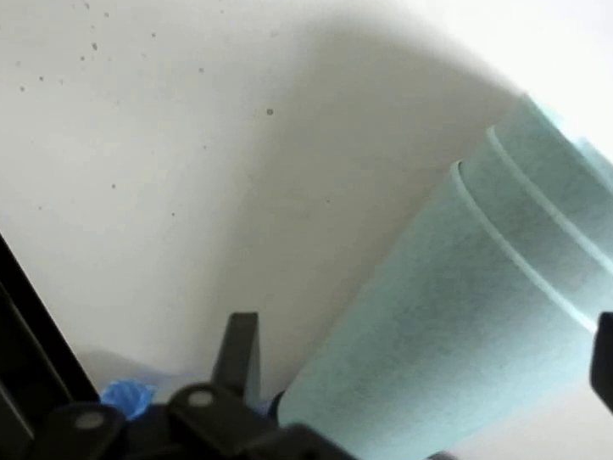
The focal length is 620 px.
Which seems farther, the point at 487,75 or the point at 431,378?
the point at 487,75

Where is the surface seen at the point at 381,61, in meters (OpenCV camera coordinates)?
(0.030, -0.066, 0.247)

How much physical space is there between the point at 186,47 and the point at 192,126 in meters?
0.032

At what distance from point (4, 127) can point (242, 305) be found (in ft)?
0.422

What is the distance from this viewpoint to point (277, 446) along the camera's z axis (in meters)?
0.092

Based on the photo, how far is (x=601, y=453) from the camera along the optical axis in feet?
0.985

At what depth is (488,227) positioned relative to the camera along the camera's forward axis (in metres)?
0.185

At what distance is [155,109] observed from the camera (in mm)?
262

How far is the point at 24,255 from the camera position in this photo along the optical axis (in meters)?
0.291

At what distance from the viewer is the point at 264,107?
25.7 centimetres

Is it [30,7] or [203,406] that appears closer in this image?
[203,406]

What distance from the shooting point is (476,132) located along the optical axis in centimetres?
25.3

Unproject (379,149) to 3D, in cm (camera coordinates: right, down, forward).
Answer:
(3.0, -3.3, 25.8)

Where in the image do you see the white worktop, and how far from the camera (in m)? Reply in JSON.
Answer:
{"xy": [147, 207], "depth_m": 0.276}

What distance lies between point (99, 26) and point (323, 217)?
11.9 centimetres

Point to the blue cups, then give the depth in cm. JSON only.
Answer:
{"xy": [442, 326], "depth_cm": 20.2}

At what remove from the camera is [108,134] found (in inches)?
10.54

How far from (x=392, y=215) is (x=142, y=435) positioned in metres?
0.175

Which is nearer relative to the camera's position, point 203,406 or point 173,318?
point 203,406
